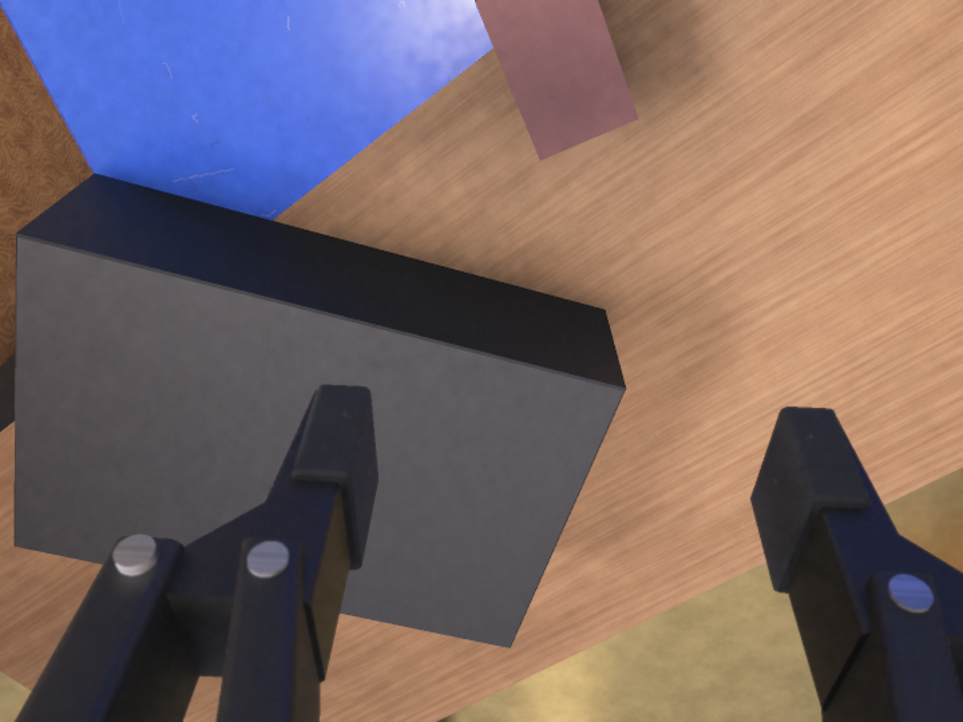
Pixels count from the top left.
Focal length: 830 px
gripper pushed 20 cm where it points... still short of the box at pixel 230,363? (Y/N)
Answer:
N
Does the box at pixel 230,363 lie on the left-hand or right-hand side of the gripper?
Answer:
left
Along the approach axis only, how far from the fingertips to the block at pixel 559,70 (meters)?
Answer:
0.161 m
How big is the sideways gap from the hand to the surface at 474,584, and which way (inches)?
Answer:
0.8 in left
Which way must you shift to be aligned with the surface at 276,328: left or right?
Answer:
left
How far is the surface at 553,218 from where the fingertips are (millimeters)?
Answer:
196 mm
